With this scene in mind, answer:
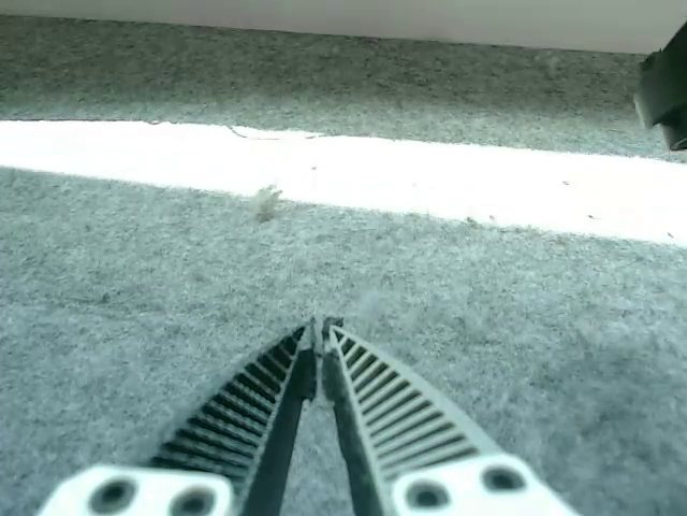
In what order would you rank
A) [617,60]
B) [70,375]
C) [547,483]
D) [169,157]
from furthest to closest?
[617,60] → [169,157] → [70,375] → [547,483]

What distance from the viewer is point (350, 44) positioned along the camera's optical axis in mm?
411

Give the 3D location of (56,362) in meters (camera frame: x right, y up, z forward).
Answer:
(-0.129, -0.047, 0.218)

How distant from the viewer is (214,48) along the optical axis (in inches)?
15.81

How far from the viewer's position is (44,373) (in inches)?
8.45

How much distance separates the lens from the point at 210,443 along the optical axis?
0.273 feet

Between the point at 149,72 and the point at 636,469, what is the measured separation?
39.6cm

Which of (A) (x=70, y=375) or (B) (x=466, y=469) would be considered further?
(A) (x=70, y=375)

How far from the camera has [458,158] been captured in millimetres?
316

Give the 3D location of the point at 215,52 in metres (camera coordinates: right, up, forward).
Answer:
(-0.105, 0.169, 0.398)

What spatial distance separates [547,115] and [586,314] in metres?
0.173

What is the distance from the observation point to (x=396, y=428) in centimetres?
8.8

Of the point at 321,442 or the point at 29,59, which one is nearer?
the point at 321,442

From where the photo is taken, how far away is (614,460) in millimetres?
194

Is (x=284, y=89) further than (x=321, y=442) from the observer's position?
Yes

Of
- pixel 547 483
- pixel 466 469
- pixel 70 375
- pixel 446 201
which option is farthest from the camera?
pixel 446 201

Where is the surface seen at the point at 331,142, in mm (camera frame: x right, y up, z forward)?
(-8, 78, 325)

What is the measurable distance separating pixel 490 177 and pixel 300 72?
0.176m

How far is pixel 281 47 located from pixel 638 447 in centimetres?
36.9

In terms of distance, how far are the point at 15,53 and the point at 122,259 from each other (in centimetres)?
26.5

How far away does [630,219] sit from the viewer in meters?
0.282

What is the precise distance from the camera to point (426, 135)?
0.332 metres

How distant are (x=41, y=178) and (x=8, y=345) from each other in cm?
11.9
